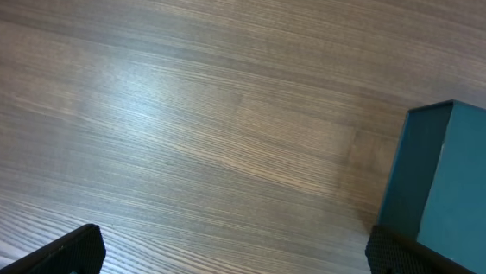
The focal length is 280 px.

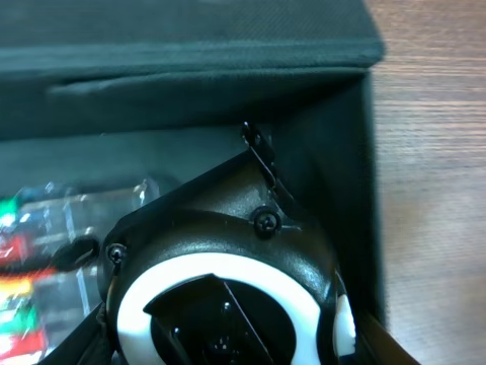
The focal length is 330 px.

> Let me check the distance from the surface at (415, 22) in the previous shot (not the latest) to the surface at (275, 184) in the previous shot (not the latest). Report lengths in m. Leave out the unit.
0.302
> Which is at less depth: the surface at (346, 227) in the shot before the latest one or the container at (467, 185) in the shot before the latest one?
container at (467, 185) in the shot before the latest one
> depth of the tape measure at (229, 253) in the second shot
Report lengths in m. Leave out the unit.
0.070
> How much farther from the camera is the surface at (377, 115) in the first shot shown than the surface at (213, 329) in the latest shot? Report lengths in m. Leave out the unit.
0.317
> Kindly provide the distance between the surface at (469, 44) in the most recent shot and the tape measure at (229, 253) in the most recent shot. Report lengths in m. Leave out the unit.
0.205
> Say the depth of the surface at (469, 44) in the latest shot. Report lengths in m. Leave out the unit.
0.193
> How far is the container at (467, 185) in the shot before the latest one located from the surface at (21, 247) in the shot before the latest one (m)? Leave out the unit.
0.553
